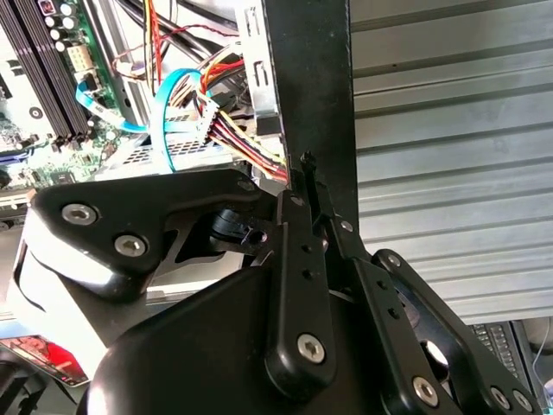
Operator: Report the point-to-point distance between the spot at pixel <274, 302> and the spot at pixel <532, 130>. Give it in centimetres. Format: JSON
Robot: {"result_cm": 39.6}
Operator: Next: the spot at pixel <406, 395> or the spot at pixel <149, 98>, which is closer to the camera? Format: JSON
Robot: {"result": "spot at pixel <406, 395>"}
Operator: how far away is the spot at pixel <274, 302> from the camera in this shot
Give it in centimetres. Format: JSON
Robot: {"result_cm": 7.8}
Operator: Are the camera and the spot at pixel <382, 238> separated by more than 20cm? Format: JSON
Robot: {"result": true}
